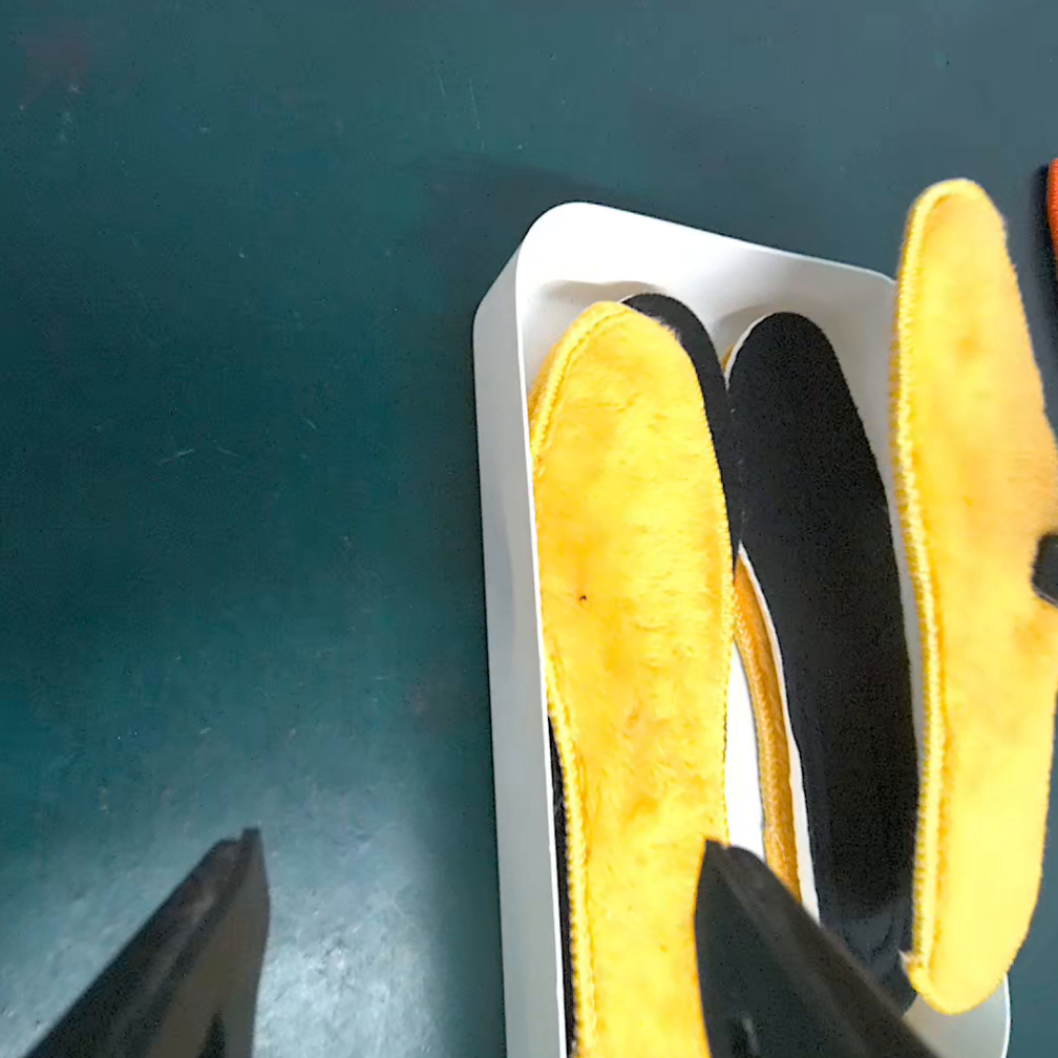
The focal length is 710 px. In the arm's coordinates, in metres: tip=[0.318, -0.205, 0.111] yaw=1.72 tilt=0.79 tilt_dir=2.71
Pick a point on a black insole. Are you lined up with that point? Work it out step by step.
Black insole: at (807, 483)
Going straight down, the gripper lands at: (303, 760)
Gap right in the image ~ 0.168 m
Gap up in the image ~ 0.077 m
Image right, in the arm's axes = (cos(yaw), sin(yaw)) = (cos(1.72), sin(1.72)) = (-0.149, 0.989)
Image up, in the arm's axes = (-sin(yaw), cos(yaw)) = (-0.989, -0.149)
Move = gap right * image right + gap up * image up = 0.168 * (-0.149, 0.989) + 0.077 * (-0.989, -0.149) = (-0.101, 0.155) m
Target = tip + move = (0.318, -0.205) + (-0.101, 0.155) = (0.217, -0.050) m
Distance to move = sqrt((-0.101)**2 + 0.155**2) = 0.185 m
Lined up (within 0.02 m)? 0.185 >= 0.02, so no
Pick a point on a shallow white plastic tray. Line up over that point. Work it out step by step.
Shallow white plastic tray: at (591, 255)
Going straight down, the gripper lands at: (303, 760)
Gap right in the image ~ 0.076 m
Gap up in the image ~ 0.136 m
Image right, in the arm's axes = (cos(yaw), sin(yaw)) = (cos(1.72), sin(1.72)) = (-0.149, 0.989)
Image up, in the arm's axes = (-sin(yaw), cos(yaw)) = (-0.989, -0.149)
Move = gap right * image right + gap up * image up = 0.076 * (-0.149, 0.989) + 0.136 * (-0.989, -0.149) = (-0.146, 0.055) m
Target = tip + move = (0.318, -0.205) + (-0.146, 0.055) = (0.172, -0.150) m
Distance to move = sqrt((-0.146)**2 + 0.055**2) = 0.156 m
Already lined up (within 0.02 m)? 0.156 >= 0.02, so no
